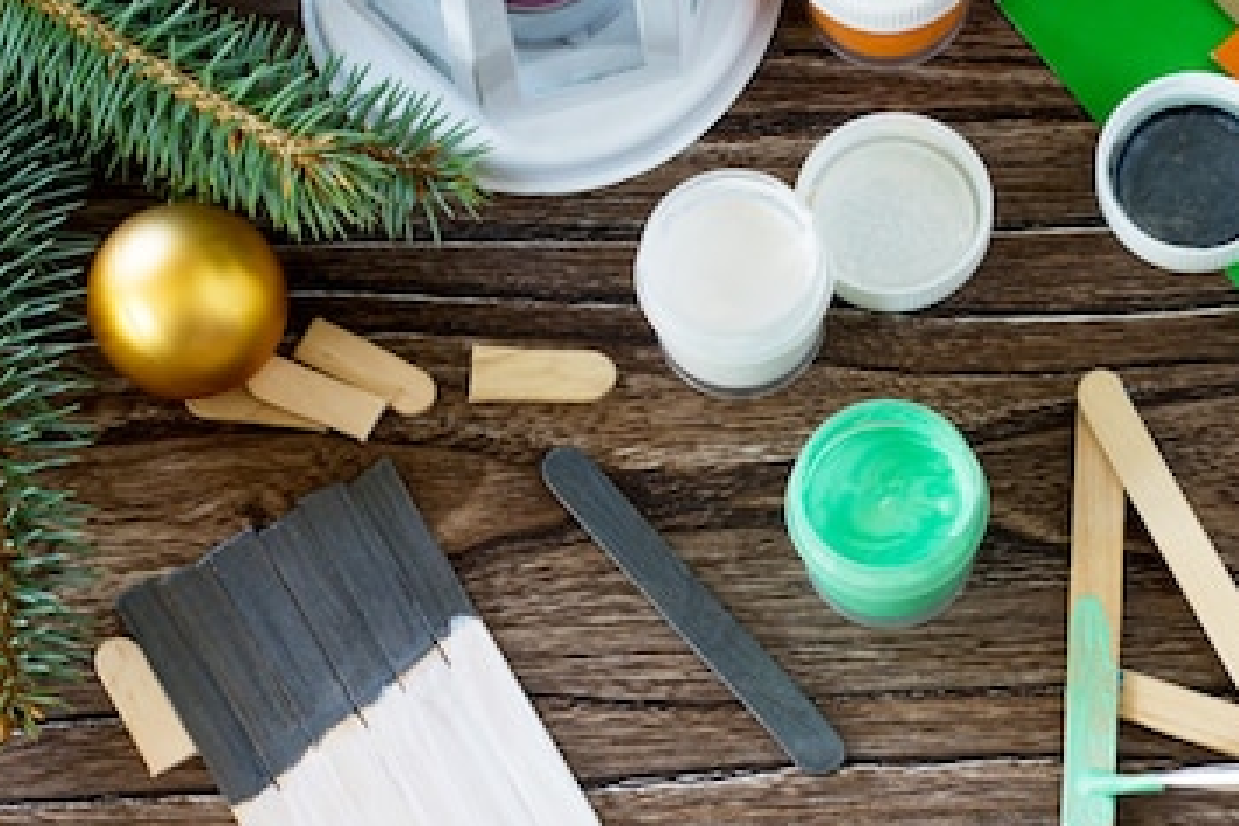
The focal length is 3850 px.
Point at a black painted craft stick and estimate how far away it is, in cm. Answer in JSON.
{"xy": [694, 610], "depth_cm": 62.6}
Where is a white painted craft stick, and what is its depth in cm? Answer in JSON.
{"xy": [449, 726], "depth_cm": 62.1}
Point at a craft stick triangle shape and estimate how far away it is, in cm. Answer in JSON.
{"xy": [1212, 729], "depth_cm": 62.2}
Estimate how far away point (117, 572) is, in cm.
62.5
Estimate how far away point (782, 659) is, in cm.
62.7
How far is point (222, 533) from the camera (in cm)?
62.8
